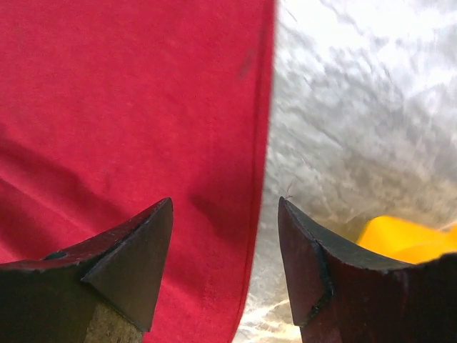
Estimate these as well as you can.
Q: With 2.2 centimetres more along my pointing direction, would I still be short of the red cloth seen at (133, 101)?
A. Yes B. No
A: A
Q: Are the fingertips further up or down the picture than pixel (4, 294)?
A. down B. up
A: B
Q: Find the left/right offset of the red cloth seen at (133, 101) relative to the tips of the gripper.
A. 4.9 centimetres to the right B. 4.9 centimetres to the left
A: B
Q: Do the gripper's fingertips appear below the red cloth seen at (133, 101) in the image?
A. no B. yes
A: B
